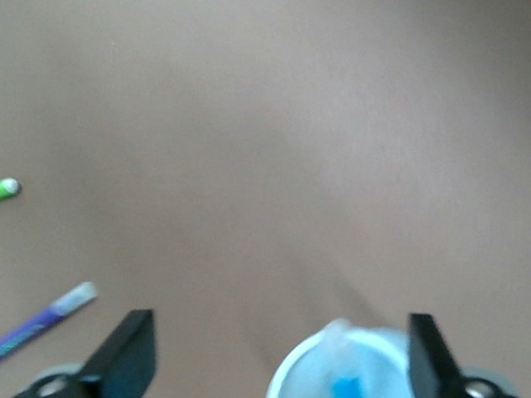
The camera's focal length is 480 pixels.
1. left/right distance from the fingertips to the green pen
(Unit: cm)
left 30.6
2. do i go right to grab the blue marker at (343, 361)? Reply YES or NO.
YES
3. vertical offset, wrist-cam image, gripper line to the blue marker at (343, 361)
(Unit: cm)
down 8.2
4. Distance the end effector must still advance to come level with the green pen, in cm? Just the number.
32.7
